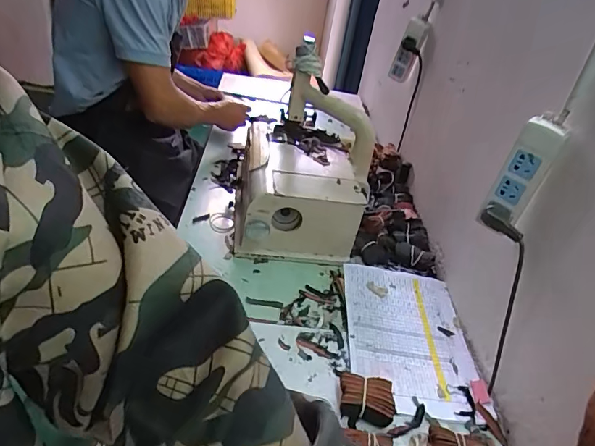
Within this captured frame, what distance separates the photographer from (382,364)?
68.1 cm

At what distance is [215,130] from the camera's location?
4.276ft

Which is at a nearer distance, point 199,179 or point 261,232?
point 261,232

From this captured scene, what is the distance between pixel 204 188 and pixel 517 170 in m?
0.69

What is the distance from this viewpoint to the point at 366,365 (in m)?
0.68

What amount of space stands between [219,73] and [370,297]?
206.6 centimetres

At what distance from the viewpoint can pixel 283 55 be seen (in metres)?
2.54

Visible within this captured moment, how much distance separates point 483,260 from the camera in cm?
78.9

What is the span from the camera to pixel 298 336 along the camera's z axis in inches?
27.29

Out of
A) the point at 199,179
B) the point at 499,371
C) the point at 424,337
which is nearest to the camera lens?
the point at 499,371

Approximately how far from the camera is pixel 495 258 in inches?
29.99

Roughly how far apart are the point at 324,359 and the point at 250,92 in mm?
1213

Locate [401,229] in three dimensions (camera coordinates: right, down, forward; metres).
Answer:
(0.228, 0.015, 0.948)

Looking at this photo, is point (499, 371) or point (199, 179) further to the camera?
point (199, 179)

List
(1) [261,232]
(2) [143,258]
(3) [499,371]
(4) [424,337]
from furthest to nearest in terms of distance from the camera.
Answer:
1. (1) [261,232]
2. (4) [424,337]
3. (3) [499,371]
4. (2) [143,258]

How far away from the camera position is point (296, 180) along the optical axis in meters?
0.86

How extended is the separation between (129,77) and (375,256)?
611 millimetres

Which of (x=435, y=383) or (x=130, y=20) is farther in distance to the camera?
(x=130, y=20)

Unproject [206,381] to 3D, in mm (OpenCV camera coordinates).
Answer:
(-57, 100, 270)

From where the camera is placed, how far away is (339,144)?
3.171ft

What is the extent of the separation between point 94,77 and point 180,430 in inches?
32.00

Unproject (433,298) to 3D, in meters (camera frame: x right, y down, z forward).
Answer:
(0.258, 0.143, 0.815)

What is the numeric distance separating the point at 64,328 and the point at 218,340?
0.292 feet
